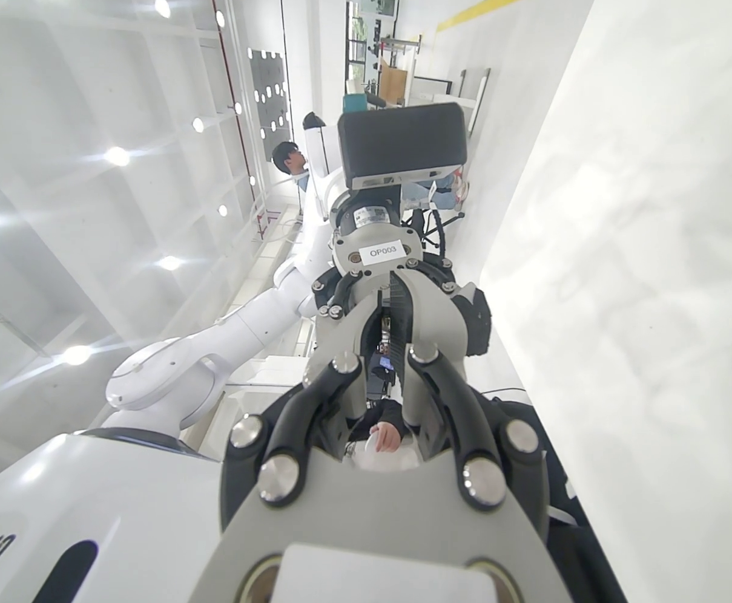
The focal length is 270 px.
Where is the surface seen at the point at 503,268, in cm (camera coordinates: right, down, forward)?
(23.9, -5.8, 44.5)

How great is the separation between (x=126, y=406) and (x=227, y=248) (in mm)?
6233

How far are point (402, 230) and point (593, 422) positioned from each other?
277mm

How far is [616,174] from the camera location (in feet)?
0.82

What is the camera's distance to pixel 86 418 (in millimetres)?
4000

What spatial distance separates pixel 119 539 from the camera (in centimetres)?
27.6

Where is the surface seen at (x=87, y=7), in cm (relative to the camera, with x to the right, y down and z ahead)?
(-345.6, -367.9, 335.8)

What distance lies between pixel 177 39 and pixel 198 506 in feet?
22.33

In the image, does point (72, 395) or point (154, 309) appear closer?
point (72, 395)

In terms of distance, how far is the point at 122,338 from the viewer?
169.90 inches

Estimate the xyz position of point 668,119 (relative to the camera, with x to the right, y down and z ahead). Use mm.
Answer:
(259, -156, 204)

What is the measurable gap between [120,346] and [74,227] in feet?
5.80

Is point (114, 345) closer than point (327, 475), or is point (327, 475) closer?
point (327, 475)

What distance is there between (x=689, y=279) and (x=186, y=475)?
52.5 centimetres

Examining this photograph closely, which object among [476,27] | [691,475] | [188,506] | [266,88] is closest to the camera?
[691,475]

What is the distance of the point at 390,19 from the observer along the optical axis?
482.9cm

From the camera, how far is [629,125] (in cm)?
23.7

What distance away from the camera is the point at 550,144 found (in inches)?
13.55

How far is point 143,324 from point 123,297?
1.774ft

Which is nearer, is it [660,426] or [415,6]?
[660,426]

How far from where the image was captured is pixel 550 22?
1310 mm

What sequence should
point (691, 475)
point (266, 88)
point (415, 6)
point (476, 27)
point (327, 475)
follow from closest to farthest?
point (327, 475) < point (691, 475) < point (476, 27) < point (415, 6) < point (266, 88)

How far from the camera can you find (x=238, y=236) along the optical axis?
6147mm
